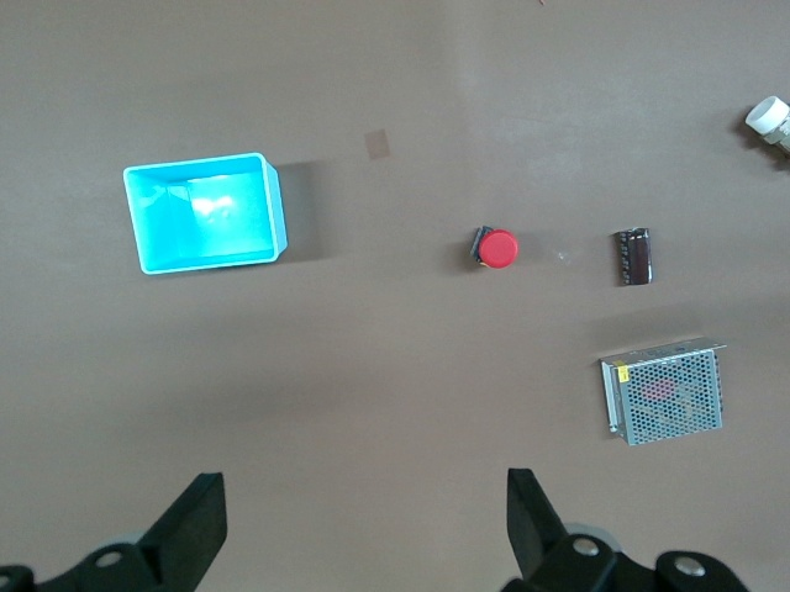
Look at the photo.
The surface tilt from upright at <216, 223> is 90 degrees.
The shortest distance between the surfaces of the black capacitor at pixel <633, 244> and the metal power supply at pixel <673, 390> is 7.8 centimetres.
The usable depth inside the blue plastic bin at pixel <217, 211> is 6.7 centimetres.
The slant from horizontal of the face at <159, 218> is 84 degrees.
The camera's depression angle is 81 degrees.
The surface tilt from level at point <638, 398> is 4 degrees.
